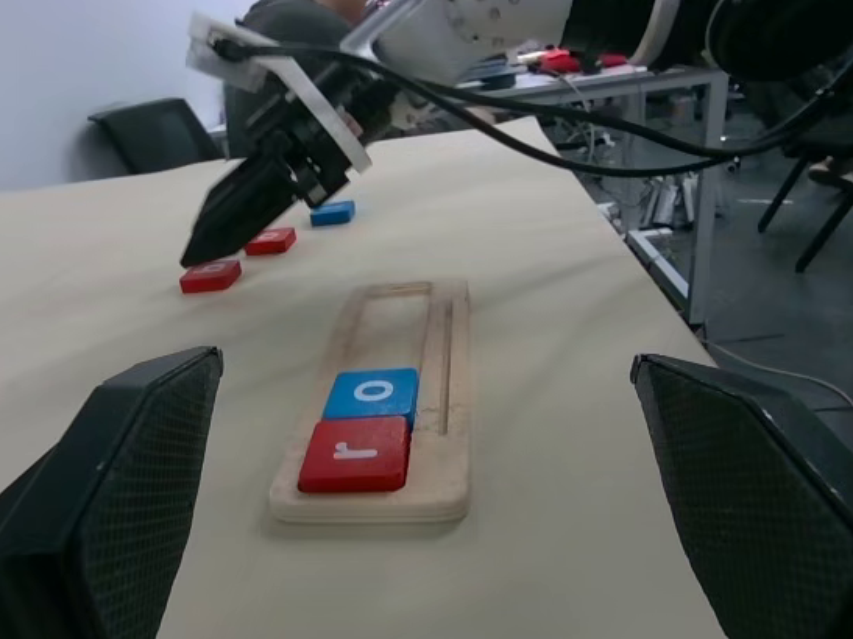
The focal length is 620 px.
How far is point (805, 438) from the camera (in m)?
0.066
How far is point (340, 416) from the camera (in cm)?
20.4
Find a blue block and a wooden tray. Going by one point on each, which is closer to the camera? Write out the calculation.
Blue block: at (370, 393), depth ≈ 21.4 cm
Wooden tray: at (393, 323), depth ≈ 27.3 cm
Depths: 21.4 < 27.3
Answer: blue block
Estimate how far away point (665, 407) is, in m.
0.093
